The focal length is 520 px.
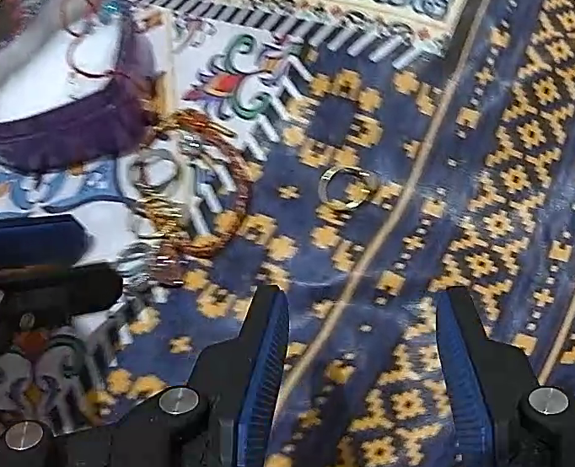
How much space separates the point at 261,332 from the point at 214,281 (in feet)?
0.272

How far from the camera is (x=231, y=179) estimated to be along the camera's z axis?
0.205 m

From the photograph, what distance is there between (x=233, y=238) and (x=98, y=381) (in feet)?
0.241

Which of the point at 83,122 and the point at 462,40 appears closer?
the point at 462,40

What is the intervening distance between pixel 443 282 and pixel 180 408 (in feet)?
0.365

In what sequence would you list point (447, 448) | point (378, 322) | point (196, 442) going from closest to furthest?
1. point (196, 442)
2. point (447, 448)
3. point (378, 322)

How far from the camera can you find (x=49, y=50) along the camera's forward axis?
243 millimetres

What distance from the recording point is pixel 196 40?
0.809 feet

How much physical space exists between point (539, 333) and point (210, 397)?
0.377 ft

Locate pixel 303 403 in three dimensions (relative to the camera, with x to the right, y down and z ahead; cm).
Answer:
(0.4, 5.3, 15.6)

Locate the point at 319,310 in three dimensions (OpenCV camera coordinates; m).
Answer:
(0.010, 0.026, 0.172)

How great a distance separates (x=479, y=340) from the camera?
0.315ft

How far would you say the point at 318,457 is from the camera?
0.148 m

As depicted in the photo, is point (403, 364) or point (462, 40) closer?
point (403, 364)

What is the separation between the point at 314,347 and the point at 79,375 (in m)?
0.088

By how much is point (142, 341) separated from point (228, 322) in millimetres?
33

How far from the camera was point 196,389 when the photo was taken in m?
0.087

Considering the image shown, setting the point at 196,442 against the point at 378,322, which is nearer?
the point at 196,442

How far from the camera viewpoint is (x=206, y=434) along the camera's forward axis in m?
0.081

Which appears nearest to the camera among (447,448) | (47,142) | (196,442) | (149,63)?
(196,442)

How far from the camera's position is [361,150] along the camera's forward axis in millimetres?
199

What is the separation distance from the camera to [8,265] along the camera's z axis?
18.0 centimetres

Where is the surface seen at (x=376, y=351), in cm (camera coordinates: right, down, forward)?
(2.8, 3.8, 16.3)
